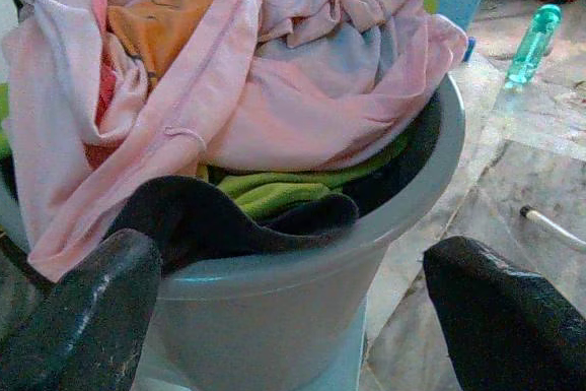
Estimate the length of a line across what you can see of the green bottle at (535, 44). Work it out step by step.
Physical size ≈ 6.7 cm
Edges: (522, 38), (545, 49)
Apparent size = √((545 − 522)² + (49 − 38)²) = 25 px
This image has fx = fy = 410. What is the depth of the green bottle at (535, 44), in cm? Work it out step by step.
Depth = focal length × physical size / apparent size = 410 × 6.7 / 25 = 109.9 cm
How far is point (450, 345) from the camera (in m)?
0.09
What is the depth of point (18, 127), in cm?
18.9
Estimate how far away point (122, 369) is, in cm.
7.8
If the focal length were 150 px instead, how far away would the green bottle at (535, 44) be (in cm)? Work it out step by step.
Depth = focal length × physical size / apparent size = 150 × 6.7 / 25 = 40.2 cm
